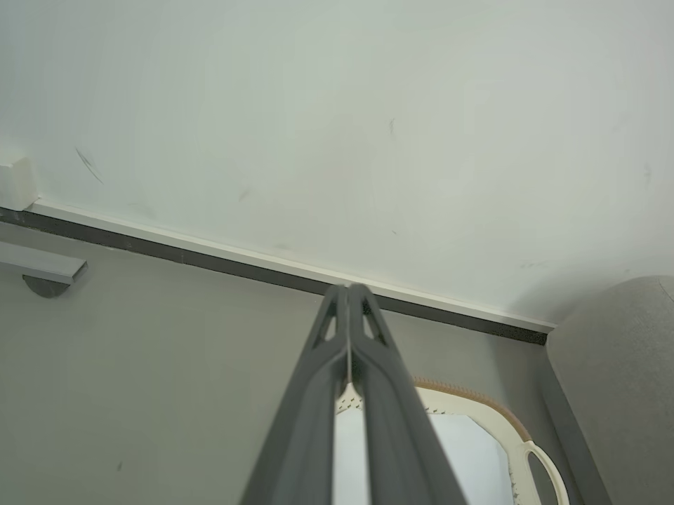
Tell me the distance from the viewpoint to pixel (474, 346). I need it in inches. Just the number.
29.8
What depth would a depth sensor at the camera report for pixel (498, 355) (inches)? Just the number.
29.8
Distance of pixel (57, 50) from the lens (inches)? Just the number.
18.8
I want to know how far pixel (427, 102) is from the camera. I need it in inches. Just the number.
19.7
How far is pixel (308, 191) from me, looking through this camera (inches)? Just the number.
23.5
please estimate depth for pixel (484, 30)
I need it in inches. Just the number.
17.4
Determine whether pixel (524, 281) is located at a distance greater than 20 in from the camera.
yes
